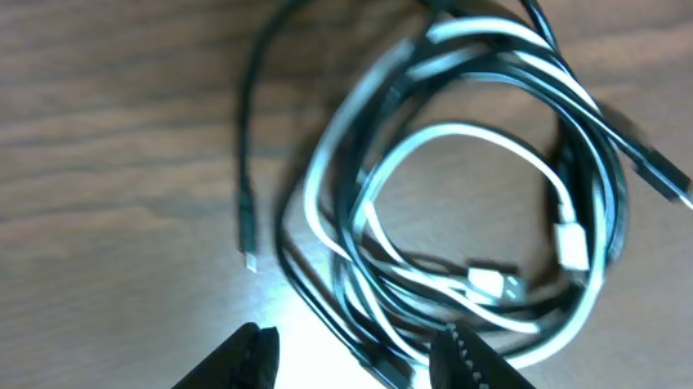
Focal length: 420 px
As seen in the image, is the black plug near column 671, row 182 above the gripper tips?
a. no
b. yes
b
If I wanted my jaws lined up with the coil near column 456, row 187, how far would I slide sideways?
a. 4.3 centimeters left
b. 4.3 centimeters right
b
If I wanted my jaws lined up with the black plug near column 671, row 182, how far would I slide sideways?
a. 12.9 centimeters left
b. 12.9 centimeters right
b
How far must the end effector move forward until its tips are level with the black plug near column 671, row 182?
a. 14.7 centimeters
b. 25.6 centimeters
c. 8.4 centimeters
c
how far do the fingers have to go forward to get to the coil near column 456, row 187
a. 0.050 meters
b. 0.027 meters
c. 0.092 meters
c
